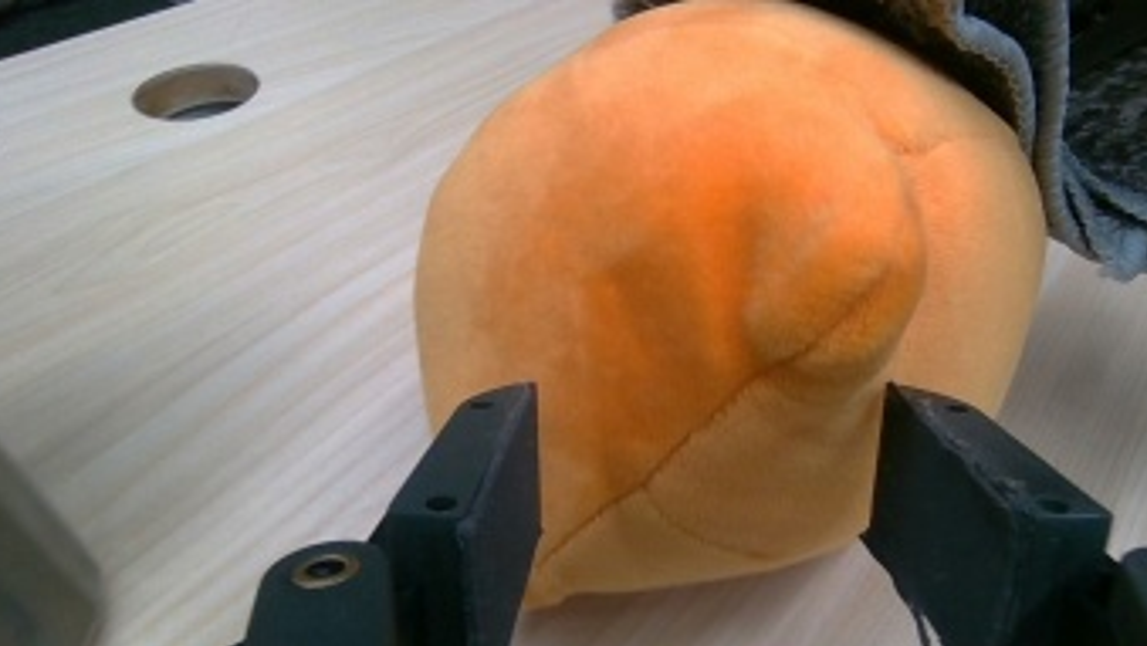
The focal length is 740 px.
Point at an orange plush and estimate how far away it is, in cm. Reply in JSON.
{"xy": [732, 238], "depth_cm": 11.6}
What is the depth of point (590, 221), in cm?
12.4
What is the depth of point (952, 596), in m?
0.084
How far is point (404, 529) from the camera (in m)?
0.073
